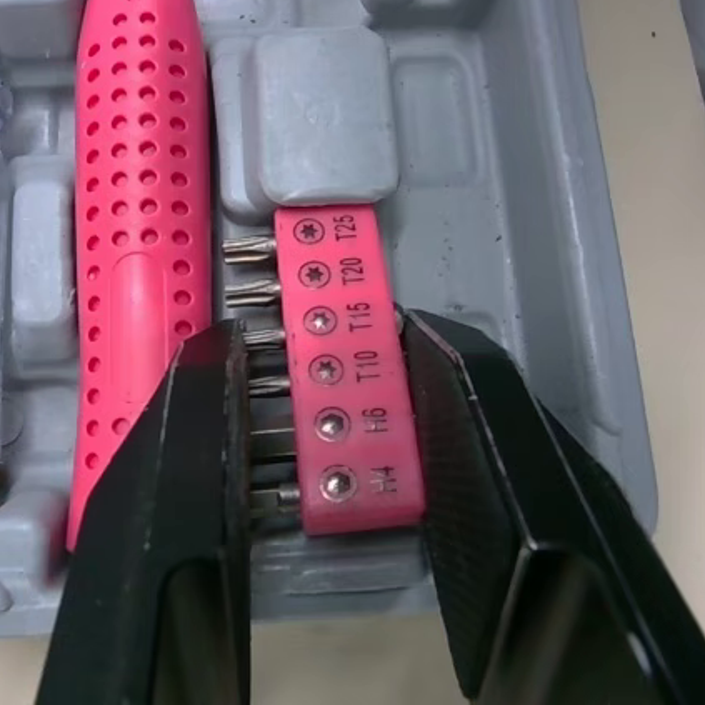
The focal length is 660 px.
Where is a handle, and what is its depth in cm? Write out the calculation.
Pixel: (144, 230)
Endpoints: (77, 241), (208, 244)
Apparent span = √((208 - 77)² + (244 - 241)²) = 131 px
Actual span ≈ 1.9 cm
Distance from the camera = focal length · actual span / apparent span = 660 · 1.9 / 131 = 9.6 cm
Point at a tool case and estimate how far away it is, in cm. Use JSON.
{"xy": [499, 234], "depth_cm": 10.7}
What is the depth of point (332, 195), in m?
0.10
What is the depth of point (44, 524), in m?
0.09
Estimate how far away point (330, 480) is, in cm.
8.4
